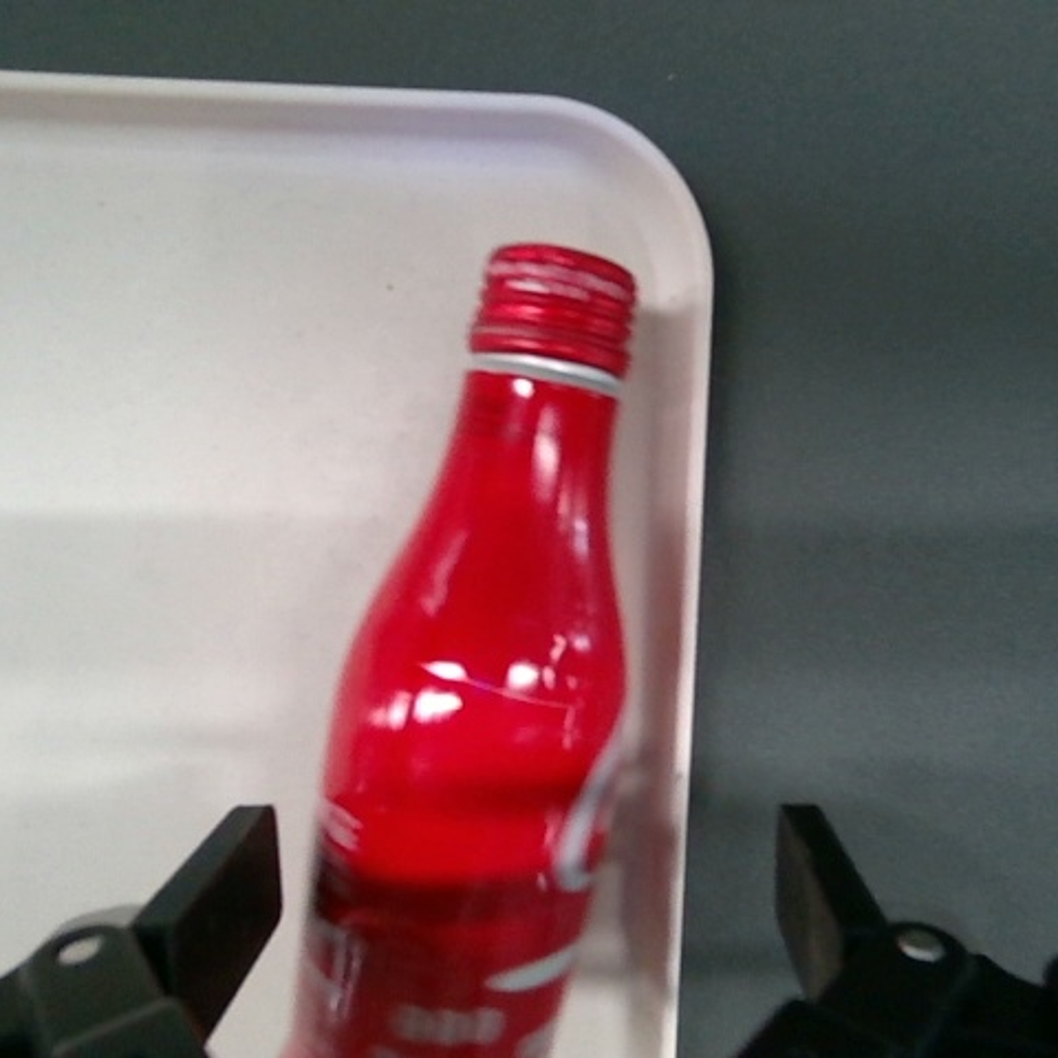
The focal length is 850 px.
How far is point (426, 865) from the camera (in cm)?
14.0
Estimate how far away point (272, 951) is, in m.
0.188
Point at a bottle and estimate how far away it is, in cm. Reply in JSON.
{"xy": [477, 717], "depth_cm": 14.3}
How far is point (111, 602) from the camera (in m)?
0.183
